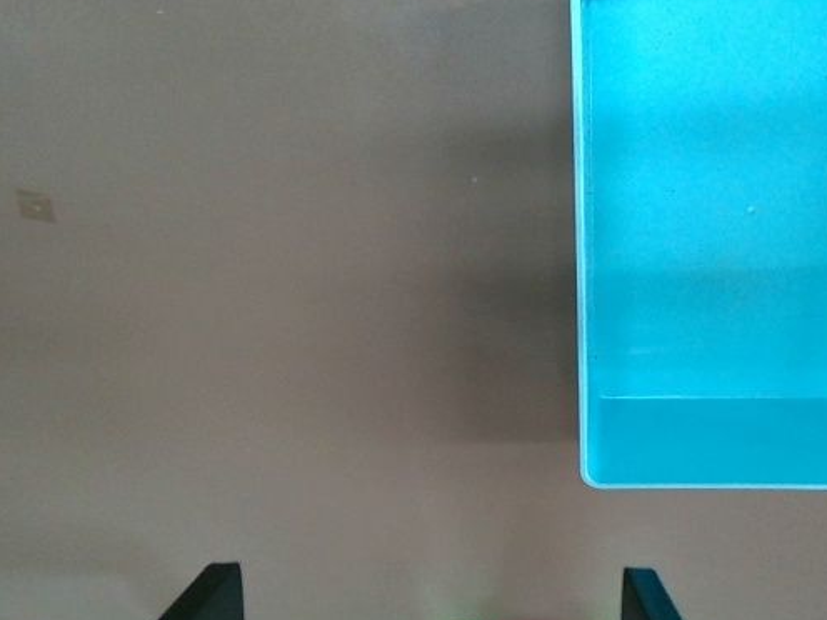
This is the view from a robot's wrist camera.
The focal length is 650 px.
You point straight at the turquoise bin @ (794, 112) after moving 8.4 inches right and 7.1 inches up.
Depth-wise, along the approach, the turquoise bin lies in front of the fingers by 10.5 inches.
